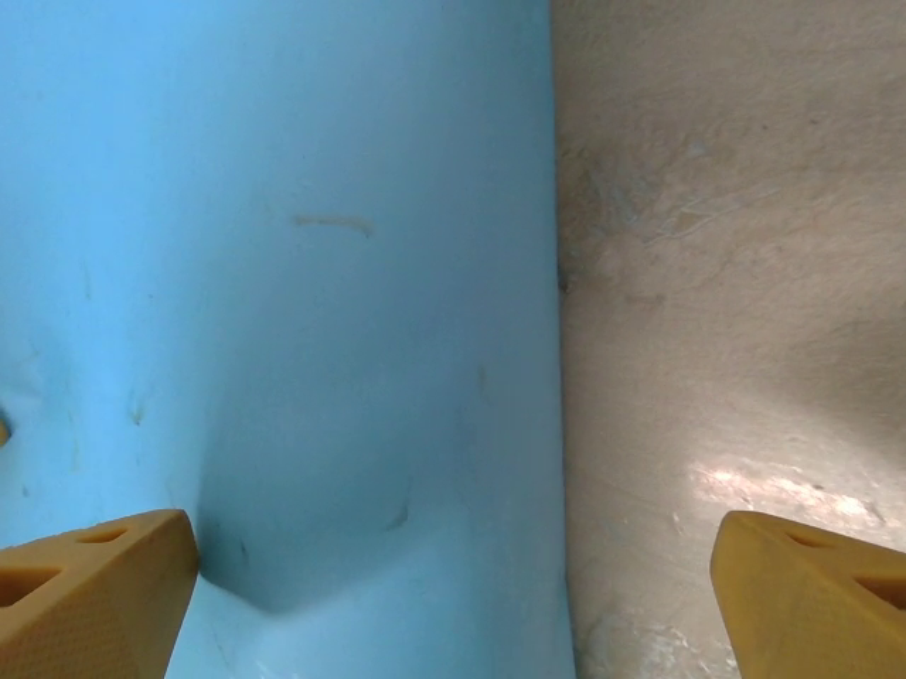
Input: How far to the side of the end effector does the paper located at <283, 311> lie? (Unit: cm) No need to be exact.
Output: left by 3 centimeters
